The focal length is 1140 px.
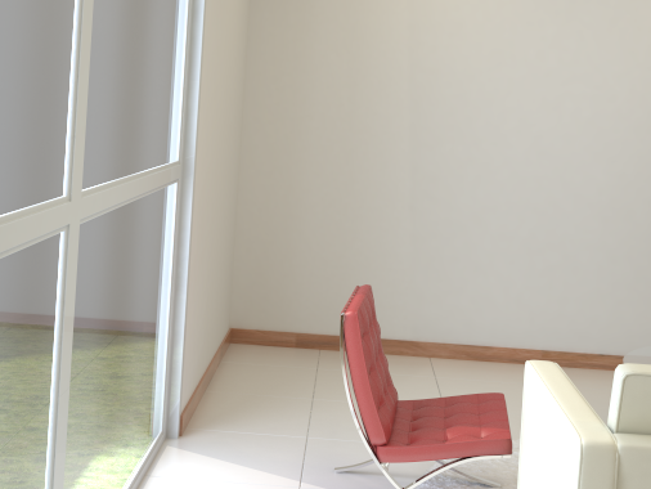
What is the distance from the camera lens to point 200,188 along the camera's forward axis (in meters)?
5.45

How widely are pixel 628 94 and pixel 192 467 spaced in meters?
3.83

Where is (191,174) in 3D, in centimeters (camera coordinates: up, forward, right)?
(32, 520, -62)

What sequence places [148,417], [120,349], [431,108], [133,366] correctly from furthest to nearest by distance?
[431,108] > [148,417] > [133,366] > [120,349]

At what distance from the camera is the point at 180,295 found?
5.27m

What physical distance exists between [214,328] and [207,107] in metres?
1.53

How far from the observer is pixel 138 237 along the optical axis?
4.30 m

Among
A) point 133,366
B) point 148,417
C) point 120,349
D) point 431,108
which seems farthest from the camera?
point 431,108

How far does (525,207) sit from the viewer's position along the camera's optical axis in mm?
7296

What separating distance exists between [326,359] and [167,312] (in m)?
2.14

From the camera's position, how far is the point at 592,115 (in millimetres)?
7212

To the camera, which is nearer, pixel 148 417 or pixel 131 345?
pixel 131 345

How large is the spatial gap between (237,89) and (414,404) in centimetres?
262

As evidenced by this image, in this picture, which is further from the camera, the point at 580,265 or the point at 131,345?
the point at 580,265

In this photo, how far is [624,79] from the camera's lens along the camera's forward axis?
7.18 meters

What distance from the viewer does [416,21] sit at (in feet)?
23.5

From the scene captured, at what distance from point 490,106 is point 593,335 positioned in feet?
5.21

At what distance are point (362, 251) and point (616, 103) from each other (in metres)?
1.87

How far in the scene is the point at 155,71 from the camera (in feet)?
14.3

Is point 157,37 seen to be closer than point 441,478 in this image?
Yes

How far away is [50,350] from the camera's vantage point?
10.3 feet

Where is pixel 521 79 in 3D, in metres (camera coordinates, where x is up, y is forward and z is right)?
(1.05, 7.20, 1.25)

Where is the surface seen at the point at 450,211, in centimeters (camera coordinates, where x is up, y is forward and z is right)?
(21, 731, 80)
